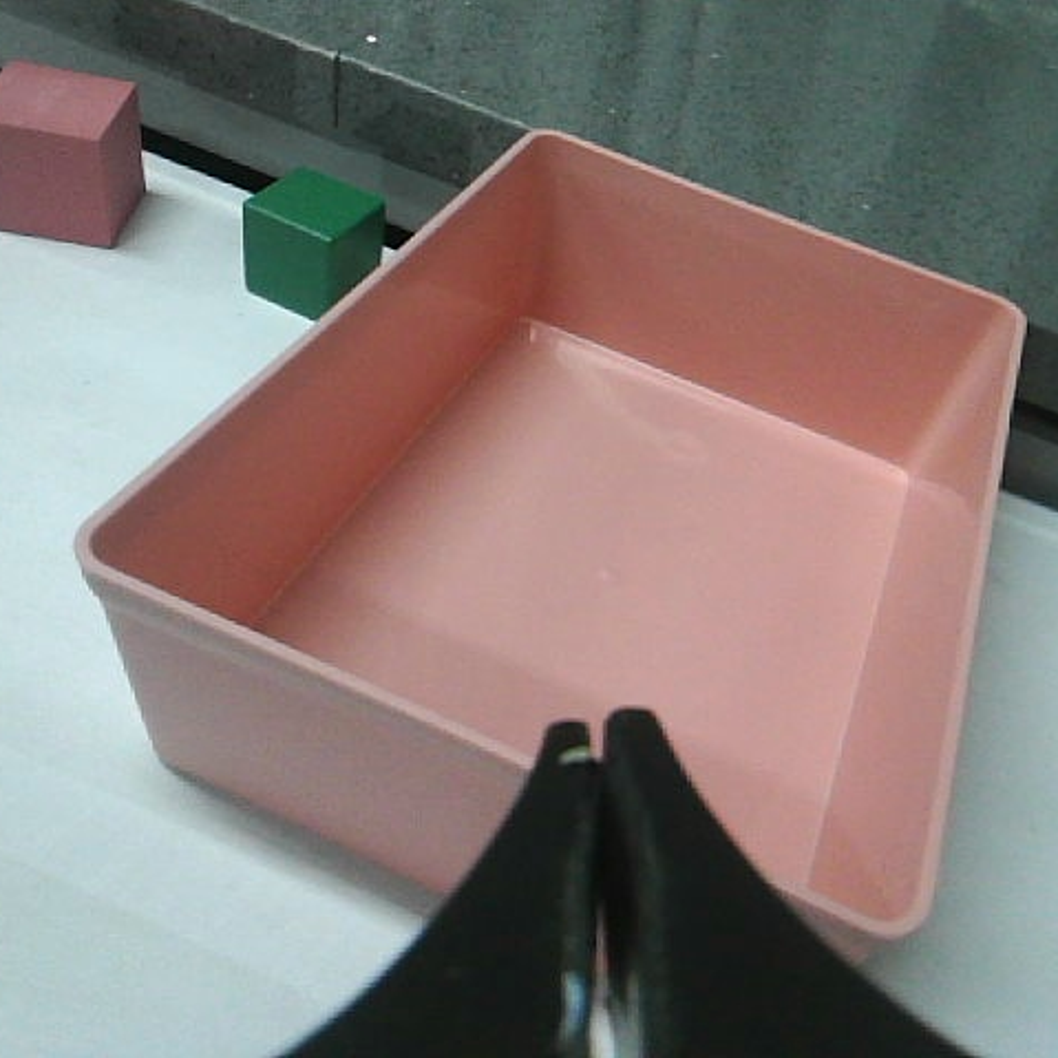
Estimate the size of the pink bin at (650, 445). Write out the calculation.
True size ≈ 25.6 cm
Edge pixels: (165, 458), (978, 588)
Apparent size = √((978 - 165)² + (588 - 458)²) = 823 px
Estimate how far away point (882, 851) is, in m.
0.312
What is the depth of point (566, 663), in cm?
41.8
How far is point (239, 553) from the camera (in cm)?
37.3
